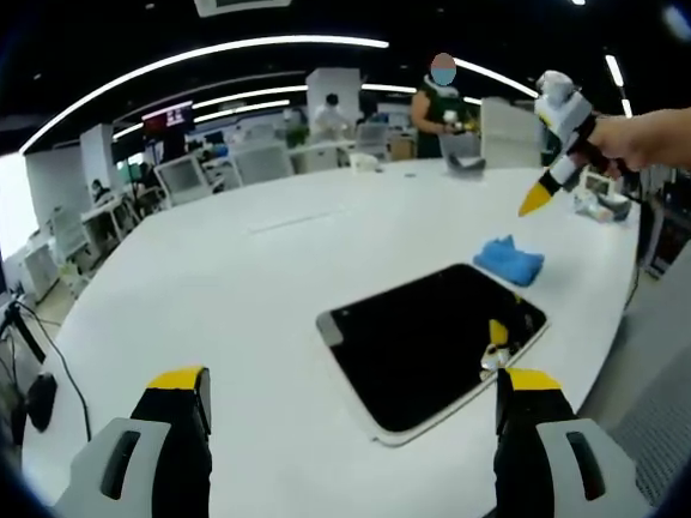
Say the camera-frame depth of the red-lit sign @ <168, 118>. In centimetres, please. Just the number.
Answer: 195.7
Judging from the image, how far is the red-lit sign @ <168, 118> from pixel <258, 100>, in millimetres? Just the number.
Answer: 3122
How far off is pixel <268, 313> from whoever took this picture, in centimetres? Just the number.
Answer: 29.1
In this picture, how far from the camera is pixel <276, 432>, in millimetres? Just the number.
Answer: 159
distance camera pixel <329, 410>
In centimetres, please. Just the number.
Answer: 17.7
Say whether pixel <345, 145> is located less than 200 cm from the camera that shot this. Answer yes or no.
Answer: No.
